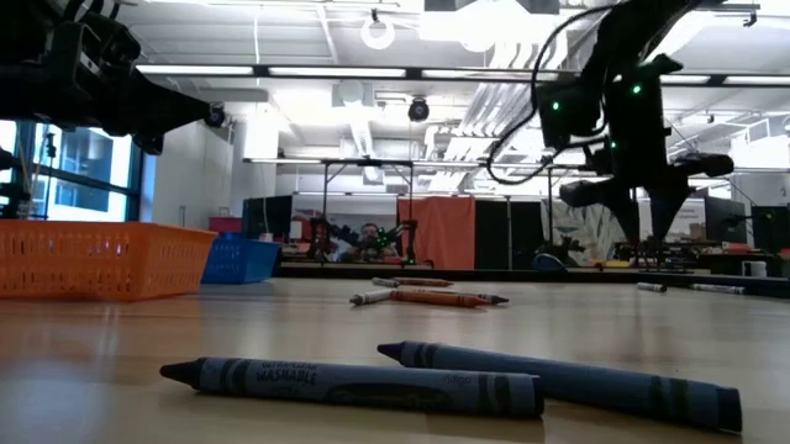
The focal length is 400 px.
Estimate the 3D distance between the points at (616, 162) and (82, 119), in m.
0.57
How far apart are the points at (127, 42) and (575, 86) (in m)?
0.49
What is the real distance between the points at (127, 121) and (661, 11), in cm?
56.0
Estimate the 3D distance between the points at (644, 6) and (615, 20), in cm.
3.4
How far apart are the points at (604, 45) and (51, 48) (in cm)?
51.6
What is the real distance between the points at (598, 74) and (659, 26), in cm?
7.2
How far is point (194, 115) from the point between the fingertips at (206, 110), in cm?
1.4
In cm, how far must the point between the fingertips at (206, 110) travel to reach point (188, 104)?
1.8
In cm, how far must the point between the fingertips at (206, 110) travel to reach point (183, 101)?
2.3
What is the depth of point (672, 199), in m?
0.47
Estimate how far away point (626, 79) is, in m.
0.45
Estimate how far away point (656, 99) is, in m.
0.44
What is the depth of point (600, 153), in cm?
52.2
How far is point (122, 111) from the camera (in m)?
0.38
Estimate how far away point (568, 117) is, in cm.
46.6
